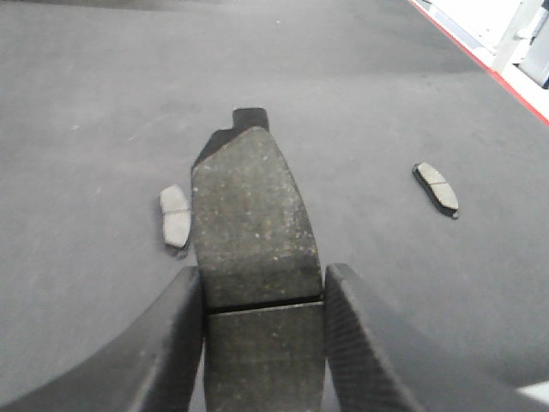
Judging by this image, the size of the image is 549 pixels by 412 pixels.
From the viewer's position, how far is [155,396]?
0.071 meters

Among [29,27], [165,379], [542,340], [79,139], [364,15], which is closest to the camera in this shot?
[165,379]

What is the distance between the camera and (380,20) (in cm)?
114.1

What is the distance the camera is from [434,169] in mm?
677

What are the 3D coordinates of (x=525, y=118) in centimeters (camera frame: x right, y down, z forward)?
(53.3, -14.3, 87.2)

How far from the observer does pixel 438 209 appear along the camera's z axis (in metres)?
0.630

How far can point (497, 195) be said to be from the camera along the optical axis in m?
0.676

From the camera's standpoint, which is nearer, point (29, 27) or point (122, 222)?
point (122, 222)

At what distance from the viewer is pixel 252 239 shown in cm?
12.3

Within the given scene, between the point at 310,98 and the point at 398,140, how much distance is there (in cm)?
18.1

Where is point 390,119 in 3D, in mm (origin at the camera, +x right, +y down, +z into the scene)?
(234, -127, 790)

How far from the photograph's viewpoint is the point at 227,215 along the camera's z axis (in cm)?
12.4

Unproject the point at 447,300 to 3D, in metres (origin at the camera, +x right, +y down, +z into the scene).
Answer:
(0.222, 0.138, 0.520)

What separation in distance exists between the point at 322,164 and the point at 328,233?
0.140 meters

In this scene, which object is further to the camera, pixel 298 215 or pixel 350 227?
pixel 350 227

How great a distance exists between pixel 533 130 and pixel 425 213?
0.393 m

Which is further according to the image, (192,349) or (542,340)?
(542,340)

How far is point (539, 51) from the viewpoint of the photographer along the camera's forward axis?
870mm

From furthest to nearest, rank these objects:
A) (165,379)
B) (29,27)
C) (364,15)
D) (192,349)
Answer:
(364,15) > (29,27) > (192,349) > (165,379)

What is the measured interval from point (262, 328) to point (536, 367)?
0.496m

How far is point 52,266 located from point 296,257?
0.435 meters

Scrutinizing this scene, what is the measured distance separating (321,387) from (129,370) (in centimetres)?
6.9

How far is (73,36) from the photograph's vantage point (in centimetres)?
84.0
